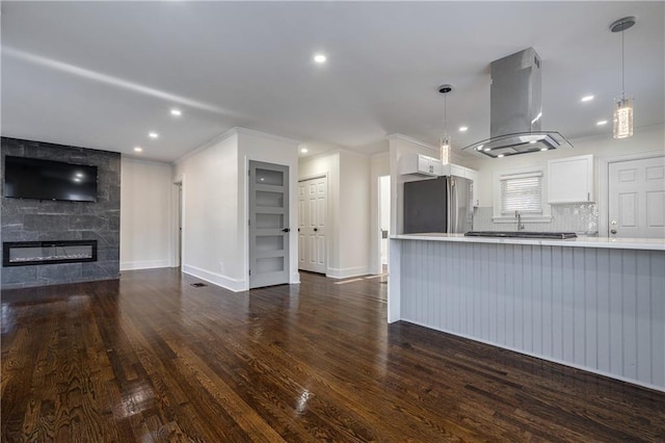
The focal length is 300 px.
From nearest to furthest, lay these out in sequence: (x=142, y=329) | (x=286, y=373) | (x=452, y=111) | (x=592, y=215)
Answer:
(x=286, y=373) < (x=142, y=329) < (x=452, y=111) < (x=592, y=215)

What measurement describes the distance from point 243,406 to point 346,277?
431cm

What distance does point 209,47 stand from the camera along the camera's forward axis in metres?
2.54

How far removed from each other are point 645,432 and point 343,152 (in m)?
5.37

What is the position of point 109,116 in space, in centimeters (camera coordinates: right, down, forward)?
(-309, -145, 420)

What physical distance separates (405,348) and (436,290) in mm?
805

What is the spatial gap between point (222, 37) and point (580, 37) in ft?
9.28

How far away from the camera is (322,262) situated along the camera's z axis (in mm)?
6480

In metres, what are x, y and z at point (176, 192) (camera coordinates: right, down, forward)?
(-3.91, -0.71, 7.57)

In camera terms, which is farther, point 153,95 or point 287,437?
point 153,95

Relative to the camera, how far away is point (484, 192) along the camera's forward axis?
632 cm

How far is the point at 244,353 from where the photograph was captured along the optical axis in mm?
2566

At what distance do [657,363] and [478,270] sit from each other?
1.26m

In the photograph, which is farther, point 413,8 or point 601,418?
point 413,8

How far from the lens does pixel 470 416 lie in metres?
1.74

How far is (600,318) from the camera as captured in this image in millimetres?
2238

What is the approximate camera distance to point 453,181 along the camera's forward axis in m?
4.99

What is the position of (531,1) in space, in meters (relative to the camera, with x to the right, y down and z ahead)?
(1.32, -1.46, 2.01)

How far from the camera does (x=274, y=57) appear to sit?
2691 mm

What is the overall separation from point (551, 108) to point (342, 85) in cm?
280

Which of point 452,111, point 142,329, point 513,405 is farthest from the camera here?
point 452,111

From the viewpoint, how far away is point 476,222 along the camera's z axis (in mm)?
6367
